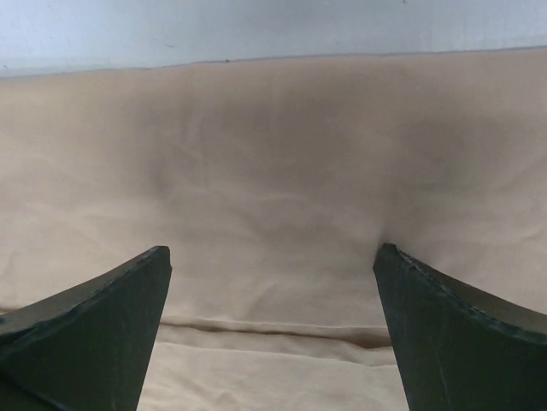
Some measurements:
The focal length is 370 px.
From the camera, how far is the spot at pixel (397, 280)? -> Approximately 12.2 cm.
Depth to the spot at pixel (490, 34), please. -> The spot at pixel (490, 34) sits about 11.9 cm away.
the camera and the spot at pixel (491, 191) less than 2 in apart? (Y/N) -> N.
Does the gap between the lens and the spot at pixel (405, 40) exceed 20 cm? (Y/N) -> N.
